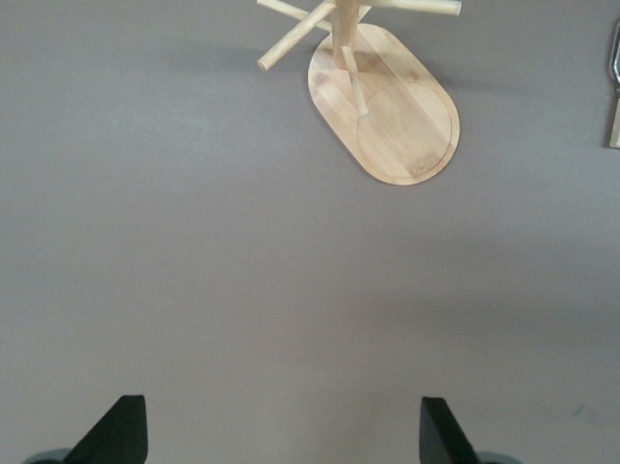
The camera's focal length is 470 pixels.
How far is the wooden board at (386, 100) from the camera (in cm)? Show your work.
Real size ≈ 13.5 cm
Edge pixels: (341, 139), (425, 68)
Apparent size = √((425 − 341)² + (139 − 68)²) = 110 px
Distance = focal length × real size / apparent size = 470 × 13.5 / 110 = 57.7 cm
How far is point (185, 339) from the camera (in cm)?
66.0
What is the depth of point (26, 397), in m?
0.688
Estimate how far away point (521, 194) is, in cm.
60.3
